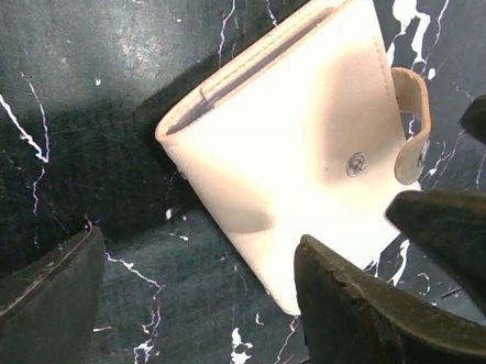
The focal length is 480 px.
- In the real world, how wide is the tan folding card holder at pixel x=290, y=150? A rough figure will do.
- 3 inches
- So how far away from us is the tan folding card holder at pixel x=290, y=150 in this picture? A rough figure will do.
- 6 inches
